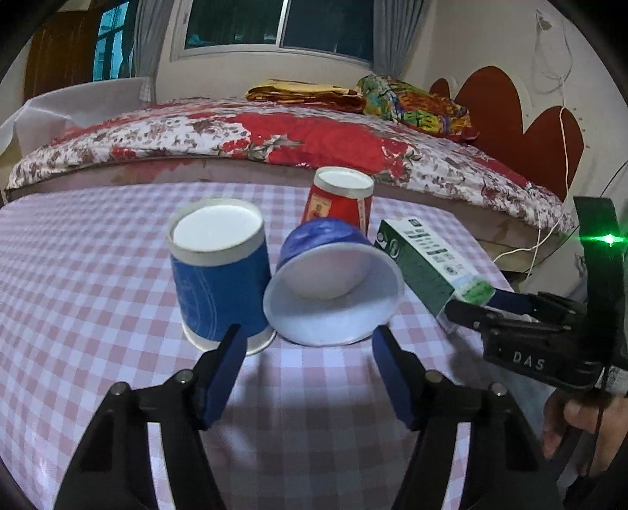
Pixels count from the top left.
Input: How far is the surface at (219, 306) to the surface at (370, 132)? No need to be exact.
Output: 44cm
Input: Ranking the surface at (499, 261) and the surface at (296, 396) by distance from the camera, which comes out farther?
Output: the surface at (499, 261)
Input: Compute the depth of the surface at (434, 244) in camera coordinates. No need to be exact.
Output: 21cm
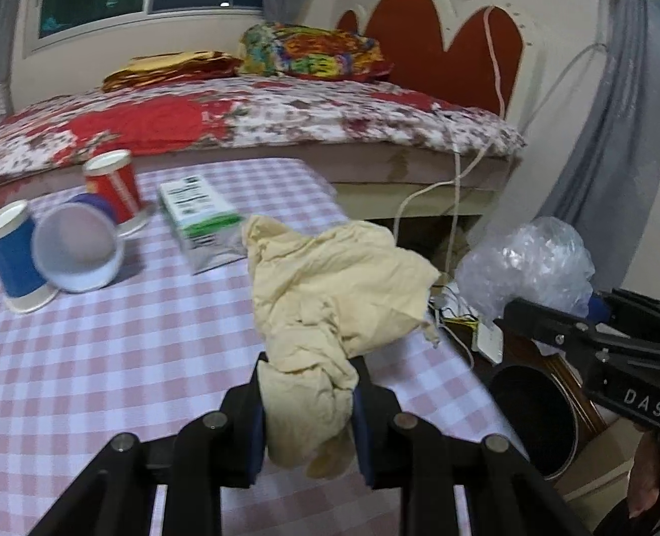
Input: How far is the surface at (466, 426) to the surface at (446, 72)? No need to be exact.
Output: 116cm
Input: Ranking the surface at (294, 529) and the surface at (151, 259) by distance from the camera, which comes out farther?
Output: the surface at (151, 259)
Input: Compute the depth of the surface at (133, 194) in camera coordinates. No need to be exact.
Output: 27cm
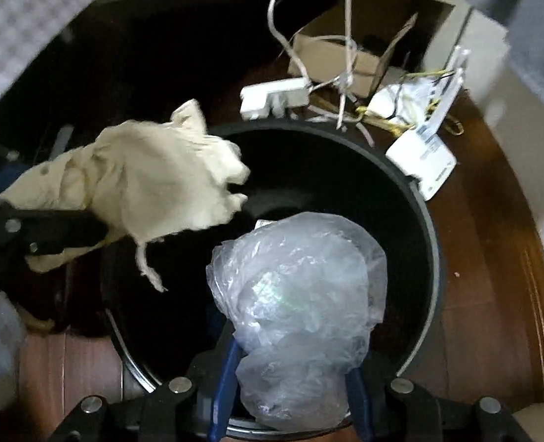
Input: How far is the surface at (372, 93) to the surface at (97, 344)? No need to be exact.
Output: 72cm
Input: Ranking the surface at (97, 344) and the surface at (372, 93) by distance from the camera, which comes out farther?
Output: the surface at (372, 93)
Input: Compute the depth of the surface at (162, 191) in camera coordinates. No need to be exact.
Output: 11cm
